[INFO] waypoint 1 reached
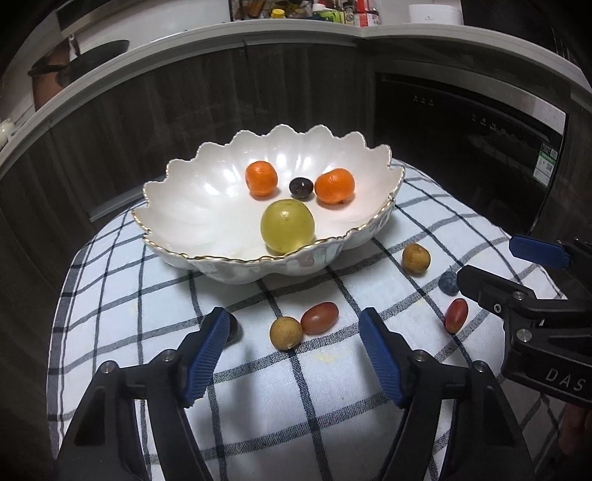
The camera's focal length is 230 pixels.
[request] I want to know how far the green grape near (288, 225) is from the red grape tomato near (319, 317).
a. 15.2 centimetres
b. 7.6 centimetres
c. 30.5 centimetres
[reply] b.
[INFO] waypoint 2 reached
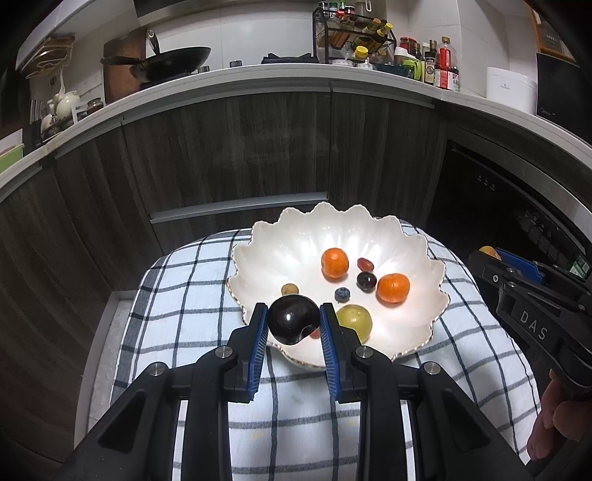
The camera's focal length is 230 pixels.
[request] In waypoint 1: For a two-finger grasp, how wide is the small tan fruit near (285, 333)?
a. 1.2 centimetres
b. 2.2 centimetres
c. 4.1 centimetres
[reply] b.
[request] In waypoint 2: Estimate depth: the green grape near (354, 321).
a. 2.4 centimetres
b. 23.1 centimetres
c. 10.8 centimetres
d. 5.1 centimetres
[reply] b.
